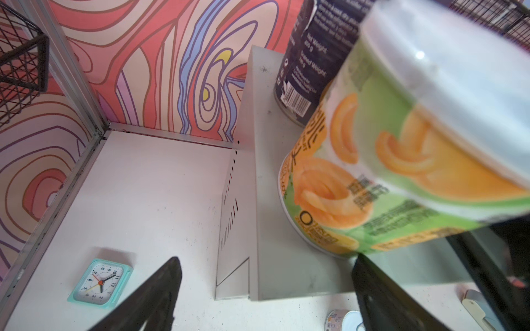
Along the hand's up/down axis, how far is the teal clock from the gripper's pointing line?

0.22 m down.

Is the teal clock positioned to the left or right of the gripper in this frame?

Left.

Along the tool's pointing axis, how far past the tip is the teal clock?

About 0.13 m.

